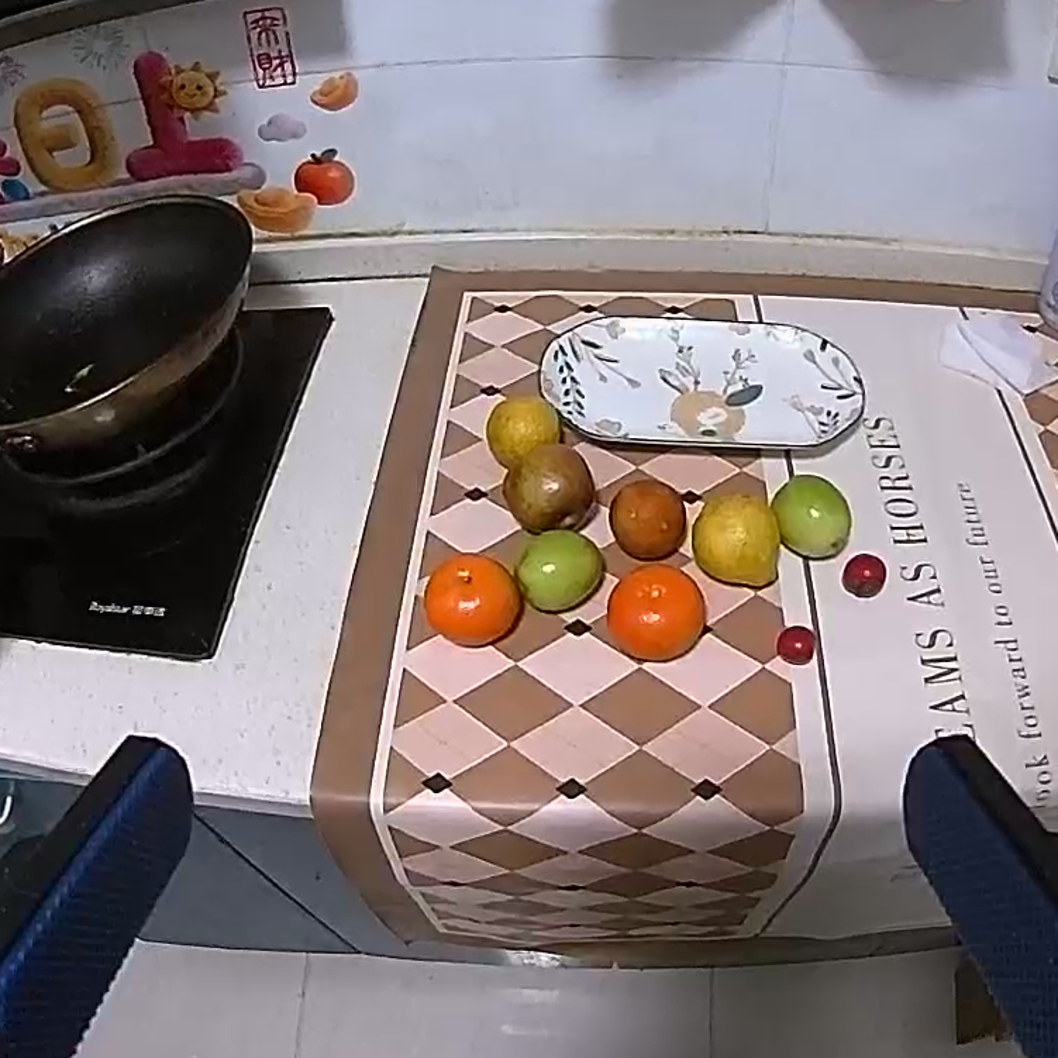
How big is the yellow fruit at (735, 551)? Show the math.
Real size ~ 6.2 cm
Edges: (735, 493), (735, 583)
Size in pixels = 583 - 493 = 90 px
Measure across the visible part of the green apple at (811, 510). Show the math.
Real size ~ 6.3 cm
Edges: (801, 473), (825, 557)
Size in pixels = sqrt((825 - 801)**2 + (557 - 473)**2) = 87 px
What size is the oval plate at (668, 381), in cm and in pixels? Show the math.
Real size ~ 28.1 cm
Edges: (539, 375), (863, 389)
Size in pixels = sqrt((863 - 539)**2 + (389 - 375)**2) = 324 px
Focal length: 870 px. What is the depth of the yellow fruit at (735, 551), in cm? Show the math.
Depth = focal length * real size / size in pixels = 870 * 6.2 / 90 = 59.9 cm
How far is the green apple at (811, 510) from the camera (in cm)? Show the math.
Depth = focal length * real size / size in pixels = 870 * 6.3 / 87 = 63.0 cm
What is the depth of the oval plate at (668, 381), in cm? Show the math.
Depth = focal length * real size / size in pixels = 870 * 28.1 / 324 = 75.5 cm
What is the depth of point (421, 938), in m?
0.711
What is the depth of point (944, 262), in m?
0.834
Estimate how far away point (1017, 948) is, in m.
0.077
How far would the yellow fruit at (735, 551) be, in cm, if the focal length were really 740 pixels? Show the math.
Depth = focal length * real size / size in pixels = 740 * 6.2 / 90 = 51.0 cm
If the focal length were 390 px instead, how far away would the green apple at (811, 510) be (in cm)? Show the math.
Depth = focal length * real size / size in pixels = 390 * 6.3 / 87 = 28.2 cm
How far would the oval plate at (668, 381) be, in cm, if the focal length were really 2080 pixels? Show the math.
Depth = focal length * real size / size in pixels = 2080 * 28.1 / 324 = 180.4 cm
